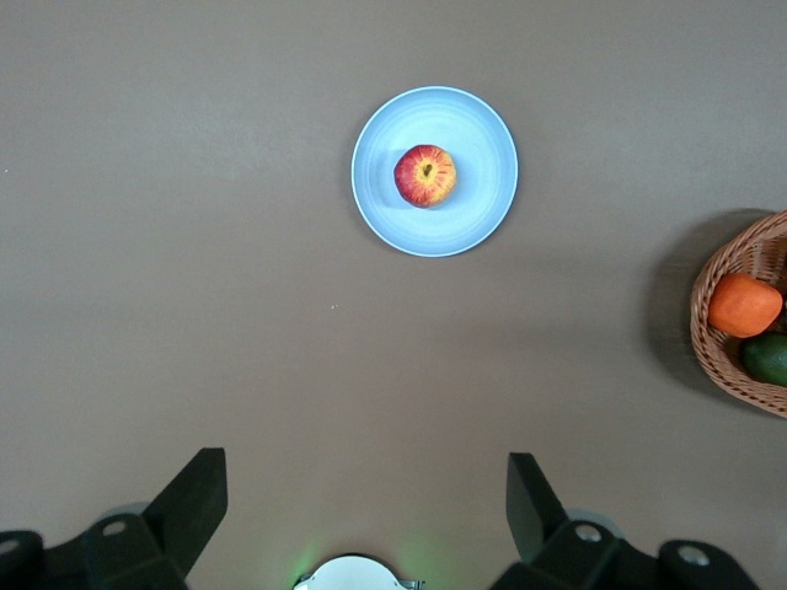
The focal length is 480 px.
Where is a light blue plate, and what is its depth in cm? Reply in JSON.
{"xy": [451, 119], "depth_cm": 57.2}
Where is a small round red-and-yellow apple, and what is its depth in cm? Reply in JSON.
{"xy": [424, 172], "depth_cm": 53.2}
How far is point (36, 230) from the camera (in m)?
0.627
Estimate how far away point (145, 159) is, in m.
0.602
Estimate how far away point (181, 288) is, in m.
0.639
